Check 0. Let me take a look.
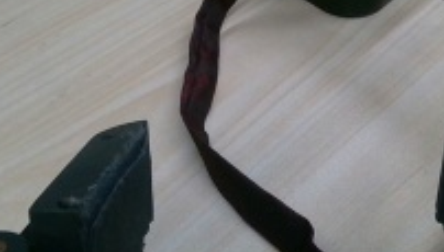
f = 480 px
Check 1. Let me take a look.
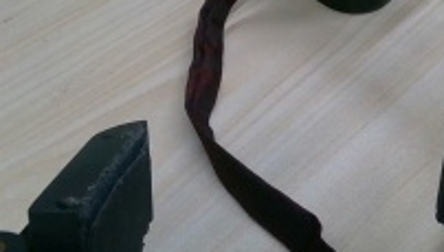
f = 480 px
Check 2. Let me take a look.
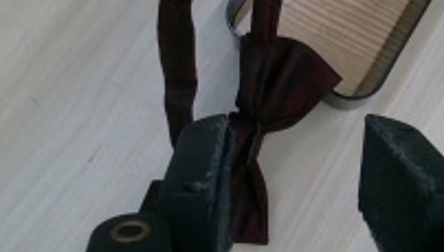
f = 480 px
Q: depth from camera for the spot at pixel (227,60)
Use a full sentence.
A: The camera sees the spot at pixel (227,60) at a depth of 30.0 cm.
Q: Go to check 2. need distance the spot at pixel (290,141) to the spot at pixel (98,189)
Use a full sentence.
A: In the real scene, the spot at pixel (290,141) and the spot at pixel (98,189) are separated by 12.0 cm, point to point.
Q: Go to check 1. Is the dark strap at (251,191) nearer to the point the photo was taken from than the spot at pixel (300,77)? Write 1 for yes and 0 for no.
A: 1
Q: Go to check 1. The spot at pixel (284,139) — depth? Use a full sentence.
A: The scene depth at the spot at pixel (284,139) is 17.5 cm.
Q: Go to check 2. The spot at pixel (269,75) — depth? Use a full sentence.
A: The depth of the spot at pixel (269,75) is 25.0 cm.
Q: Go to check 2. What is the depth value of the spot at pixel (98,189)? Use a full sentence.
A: The scene depth at the spot at pixel (98,189) is 29.3 cm.
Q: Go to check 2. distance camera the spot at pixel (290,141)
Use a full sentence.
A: Along the camera's viewing axis, the spot at pixel (290,141) is 28.6 cm out.
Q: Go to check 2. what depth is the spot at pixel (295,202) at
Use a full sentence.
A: The spot at pixel (295,202) lies at roughly 27.9 cm from the camera.
